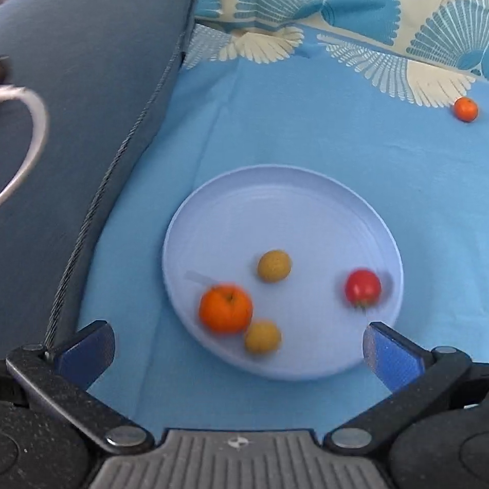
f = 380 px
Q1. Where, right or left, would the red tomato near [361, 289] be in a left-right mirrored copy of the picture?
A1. left

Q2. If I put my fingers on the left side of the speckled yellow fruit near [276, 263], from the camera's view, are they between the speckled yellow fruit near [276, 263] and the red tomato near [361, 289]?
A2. no

